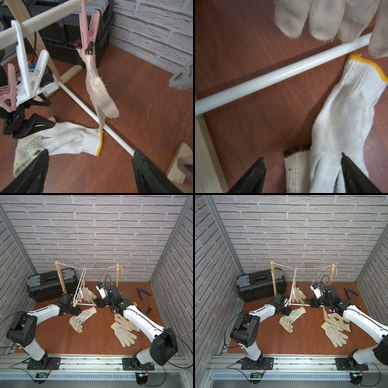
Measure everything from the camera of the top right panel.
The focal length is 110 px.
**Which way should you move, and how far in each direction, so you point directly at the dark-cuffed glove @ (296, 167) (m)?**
left 0.010, down 0.035

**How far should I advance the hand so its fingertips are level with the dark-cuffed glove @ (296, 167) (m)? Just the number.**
0.017

